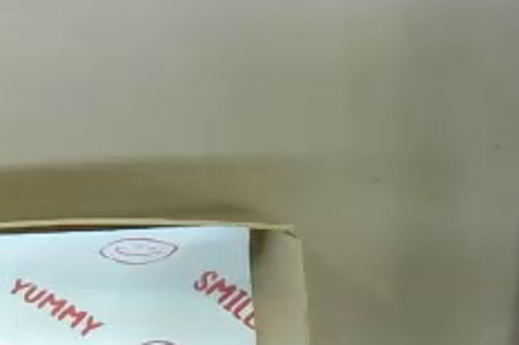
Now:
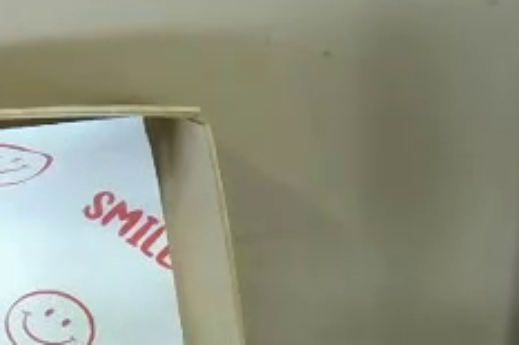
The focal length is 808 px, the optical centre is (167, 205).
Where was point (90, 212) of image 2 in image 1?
[198, 285]
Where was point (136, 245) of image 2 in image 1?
[230, 311]
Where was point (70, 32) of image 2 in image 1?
[193, 154]
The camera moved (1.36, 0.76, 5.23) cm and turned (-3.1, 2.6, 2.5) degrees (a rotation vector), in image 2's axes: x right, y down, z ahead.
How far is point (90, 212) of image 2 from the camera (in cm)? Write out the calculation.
Match in image 1: (198, 285)
Lens distortion: small
With the camera's turn undone = (198, 285) rotated by (3.1, -2.6, -2.5) degrees = (164, 240)
Shift in x = 164 - 90 = 74 px
Pixels from centre = 164 - 167 = -3 px
Depth = (focal length · move right - pixels from centre · move ahead) / shift = (808 · 1.36 - (-3) · 5.23) / 74 = (1098.88 - (-15.69)) / 74 = 1114.57 / 74 = 15.1 cm
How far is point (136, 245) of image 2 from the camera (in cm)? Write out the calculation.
Match in image 1: (230, 311)
Lens distortion: small
With the camera's turn undone = (230, 311) rotated by (3.1, -2.6, -2.5) degrees = (197, 265)
Shift in x = 197 - 136 = 61 px
Pixels from centre = 197 - 167 = 30 px
Depth = (focal length · move right - pixels from centre · move ahead) / shift = (808 · 1.36 - 30 · 5.23) / 61 = (1098.88 - 156.9) / 61 = 941.98 / 61 = 15.4 cm
